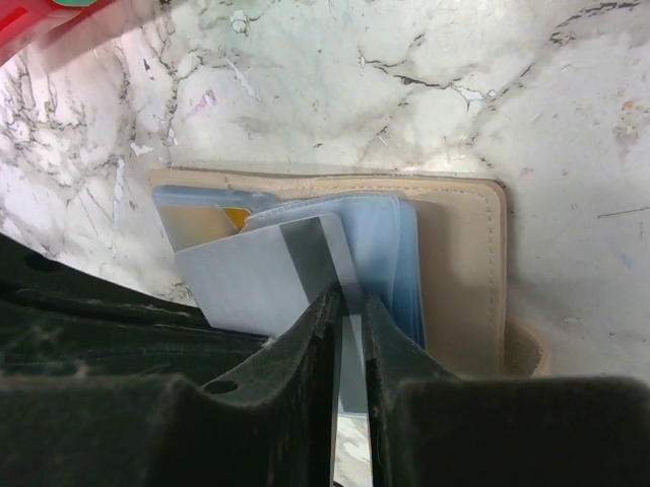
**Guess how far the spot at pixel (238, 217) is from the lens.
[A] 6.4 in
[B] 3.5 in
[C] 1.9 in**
[A]

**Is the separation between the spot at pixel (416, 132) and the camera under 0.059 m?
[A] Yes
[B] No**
[B]

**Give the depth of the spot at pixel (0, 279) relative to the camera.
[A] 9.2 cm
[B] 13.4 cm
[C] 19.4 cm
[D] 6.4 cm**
[B]

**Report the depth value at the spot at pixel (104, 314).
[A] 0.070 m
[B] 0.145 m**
[B]

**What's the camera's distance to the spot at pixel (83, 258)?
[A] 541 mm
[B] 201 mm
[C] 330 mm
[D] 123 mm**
[C]

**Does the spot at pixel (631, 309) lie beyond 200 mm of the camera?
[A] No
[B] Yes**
[A]

